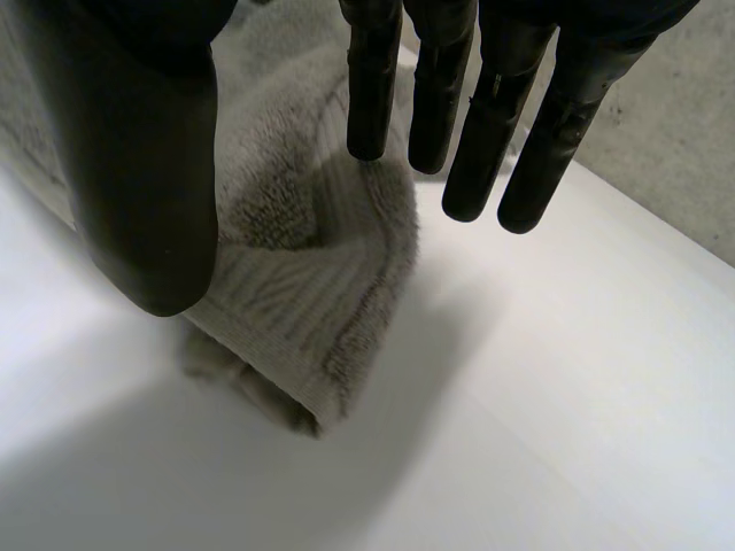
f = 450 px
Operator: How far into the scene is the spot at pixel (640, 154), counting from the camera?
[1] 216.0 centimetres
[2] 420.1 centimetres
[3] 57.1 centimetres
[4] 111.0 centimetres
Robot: 3
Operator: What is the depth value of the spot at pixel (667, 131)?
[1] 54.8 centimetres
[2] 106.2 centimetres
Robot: 1
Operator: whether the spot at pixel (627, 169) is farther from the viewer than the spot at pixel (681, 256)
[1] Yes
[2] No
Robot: 1
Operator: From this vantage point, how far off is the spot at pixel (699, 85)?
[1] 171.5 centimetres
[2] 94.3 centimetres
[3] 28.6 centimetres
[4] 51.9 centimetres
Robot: 4
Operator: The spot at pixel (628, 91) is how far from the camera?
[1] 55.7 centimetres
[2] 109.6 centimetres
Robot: 1
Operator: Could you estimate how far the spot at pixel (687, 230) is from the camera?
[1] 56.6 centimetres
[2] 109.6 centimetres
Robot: 1
